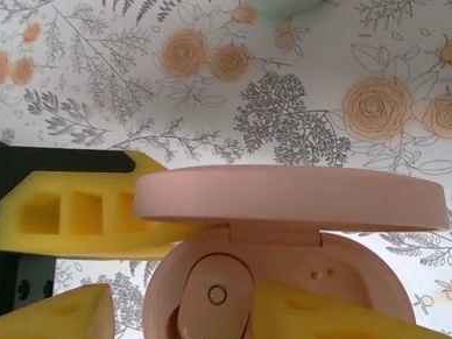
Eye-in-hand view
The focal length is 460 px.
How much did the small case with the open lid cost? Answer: The photo can't show what the case cost.
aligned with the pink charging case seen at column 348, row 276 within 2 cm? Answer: No
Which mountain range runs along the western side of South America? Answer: The Andes
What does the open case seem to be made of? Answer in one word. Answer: Plastic
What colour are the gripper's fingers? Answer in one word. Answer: Yellow
